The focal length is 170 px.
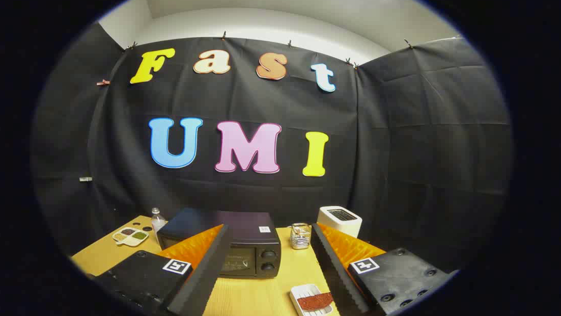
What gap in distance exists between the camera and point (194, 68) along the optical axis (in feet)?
2.634

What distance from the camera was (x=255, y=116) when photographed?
925 millimetres

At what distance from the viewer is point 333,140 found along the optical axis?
1079 mm

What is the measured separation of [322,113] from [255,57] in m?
0.634

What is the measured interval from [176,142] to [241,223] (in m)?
0.648

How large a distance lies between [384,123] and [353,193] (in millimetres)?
627

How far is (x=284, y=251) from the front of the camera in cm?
56.3

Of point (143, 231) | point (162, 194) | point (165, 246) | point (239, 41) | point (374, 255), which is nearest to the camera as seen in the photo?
point (374, 255)

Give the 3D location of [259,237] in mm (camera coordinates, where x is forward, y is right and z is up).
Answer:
(382, -52, -234)

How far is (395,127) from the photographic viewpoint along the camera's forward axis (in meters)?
0.929

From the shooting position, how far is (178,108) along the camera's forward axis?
78.5 cm

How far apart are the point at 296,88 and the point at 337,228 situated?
3.119ft

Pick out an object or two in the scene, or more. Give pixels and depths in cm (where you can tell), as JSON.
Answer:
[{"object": "wooden table", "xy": [250, 305]}, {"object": "shut black metal toaster oven", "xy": [235, 247], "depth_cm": 33.9}, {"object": "reddish-brown food slice", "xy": [314, 301]}]

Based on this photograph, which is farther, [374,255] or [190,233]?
[190,233]

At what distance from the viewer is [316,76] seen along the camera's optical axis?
1061 mm

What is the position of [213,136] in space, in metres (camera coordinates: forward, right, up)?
(0.854, -0.367, 0.137)

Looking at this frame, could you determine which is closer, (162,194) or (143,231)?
(143,231)

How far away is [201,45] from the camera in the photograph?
2.627ft
